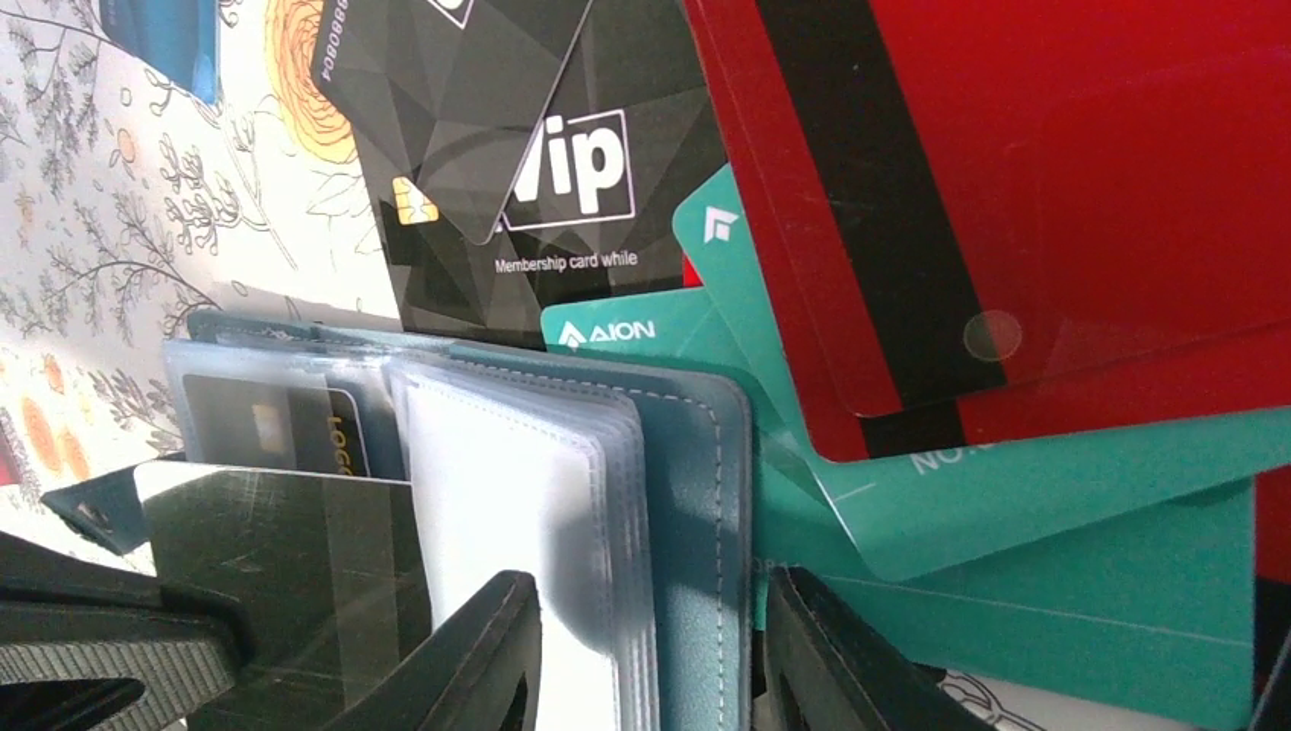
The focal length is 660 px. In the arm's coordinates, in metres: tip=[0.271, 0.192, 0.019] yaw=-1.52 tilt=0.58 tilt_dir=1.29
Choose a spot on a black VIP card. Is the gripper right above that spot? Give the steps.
Black VIP card: at (437, 69)
Going straight down, the gripper lands at: (662, 603)
Offset right in the image ~ -0.046 m
Offset up in the image ~ 0.077 m
Image right, in the arm's axes = (cos(yaw), sin(yaw)) = (cos(-1.52), sin(-1.52)) = (0.051, -0.999)
Image up, in the arm's axes = (-sin(yaw), cos(yaw)) = (0.999, 0.051)
Move = offset right * image right + offset up * image up = -0.046 * (0.051, -0.999) + 0.077 * (0.999, 0.051) = (0.075, 0.050) m
New position = tip + move = (0.271, 0.192) + (0.075, 0.050) = (0.346, 0.242) m
Distance to move = sqrt(0.075**2 + 0.050**2) = 0.090 m
Lined up (within 0.02 m)? 0.090 >= 0.02, so no
